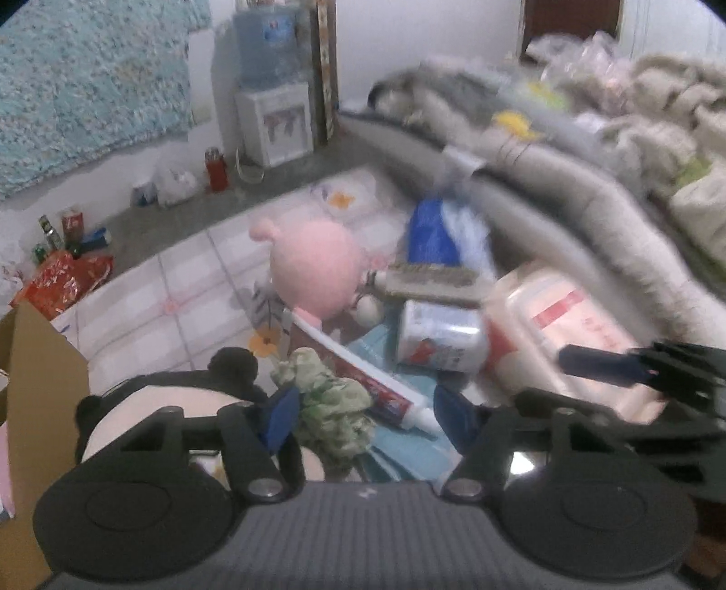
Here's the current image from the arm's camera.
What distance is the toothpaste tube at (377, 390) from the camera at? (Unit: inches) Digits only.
9

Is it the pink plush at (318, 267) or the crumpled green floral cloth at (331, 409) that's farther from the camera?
pink plush

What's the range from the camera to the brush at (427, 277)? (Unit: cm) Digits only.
26

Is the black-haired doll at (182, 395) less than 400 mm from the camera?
Yes.

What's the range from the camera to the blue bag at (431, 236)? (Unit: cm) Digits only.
33

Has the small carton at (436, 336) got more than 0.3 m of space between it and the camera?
No.

